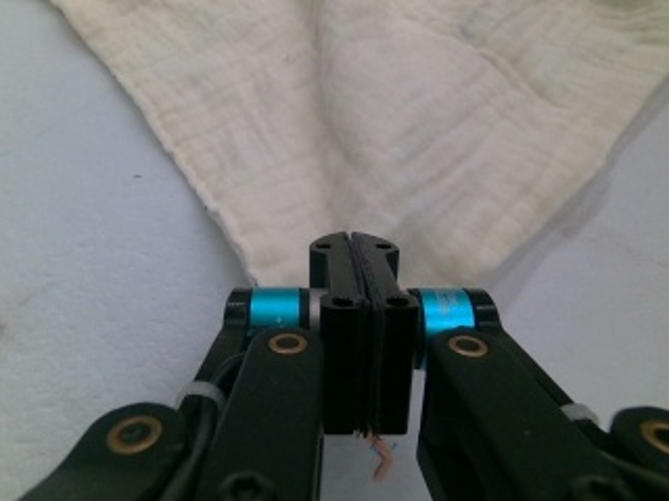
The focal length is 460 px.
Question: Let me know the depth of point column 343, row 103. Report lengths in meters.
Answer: 0.168

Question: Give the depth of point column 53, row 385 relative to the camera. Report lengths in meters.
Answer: 0.113

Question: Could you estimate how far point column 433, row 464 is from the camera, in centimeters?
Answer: 7.4

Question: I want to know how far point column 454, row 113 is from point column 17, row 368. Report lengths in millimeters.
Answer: 163

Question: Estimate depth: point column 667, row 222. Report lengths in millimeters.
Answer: 156

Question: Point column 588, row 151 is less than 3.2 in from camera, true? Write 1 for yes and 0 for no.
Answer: 0

